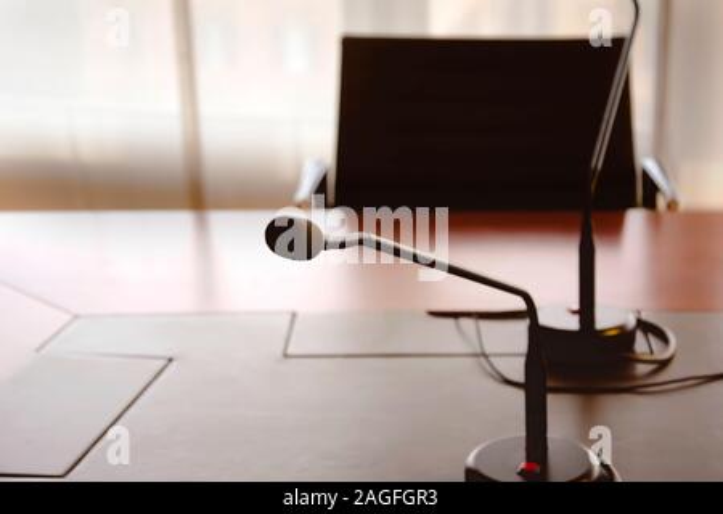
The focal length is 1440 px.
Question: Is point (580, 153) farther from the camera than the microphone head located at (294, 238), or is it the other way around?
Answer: point (580, 153)

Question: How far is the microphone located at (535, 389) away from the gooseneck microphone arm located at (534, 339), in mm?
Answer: 44

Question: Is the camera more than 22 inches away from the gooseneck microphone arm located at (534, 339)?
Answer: yep

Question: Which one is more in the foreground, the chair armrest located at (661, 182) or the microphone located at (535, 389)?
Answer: microphone

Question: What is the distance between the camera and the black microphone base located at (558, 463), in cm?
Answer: 122.2

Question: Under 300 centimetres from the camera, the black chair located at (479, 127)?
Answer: yep

